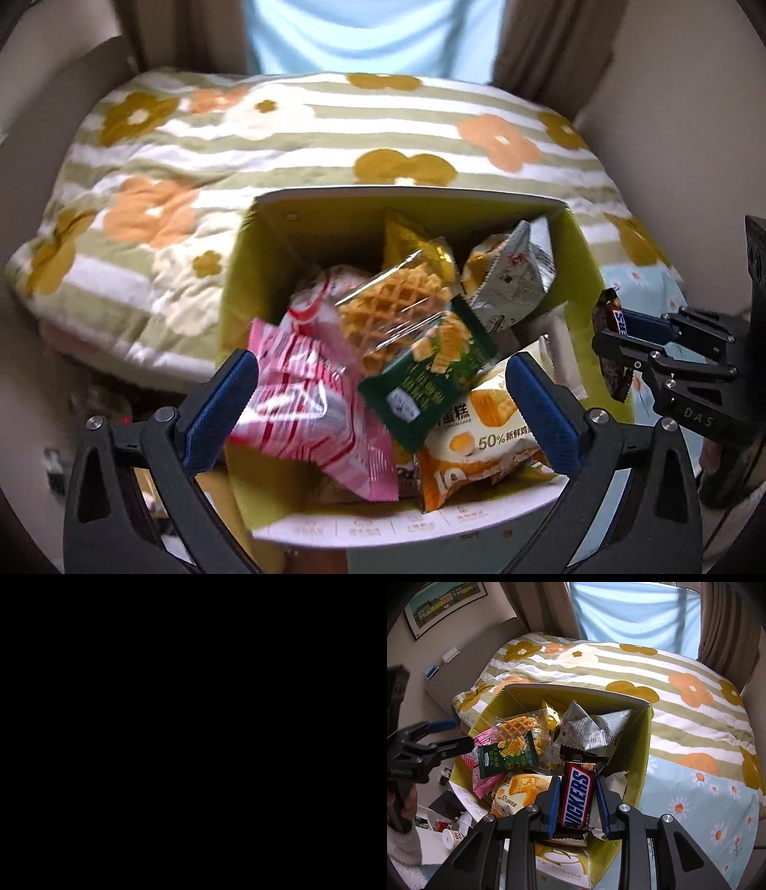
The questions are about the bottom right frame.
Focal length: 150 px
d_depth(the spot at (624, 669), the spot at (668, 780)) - 495 mm
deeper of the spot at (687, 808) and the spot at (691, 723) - The spot at (691, 723)
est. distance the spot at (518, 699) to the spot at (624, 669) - 695 mm
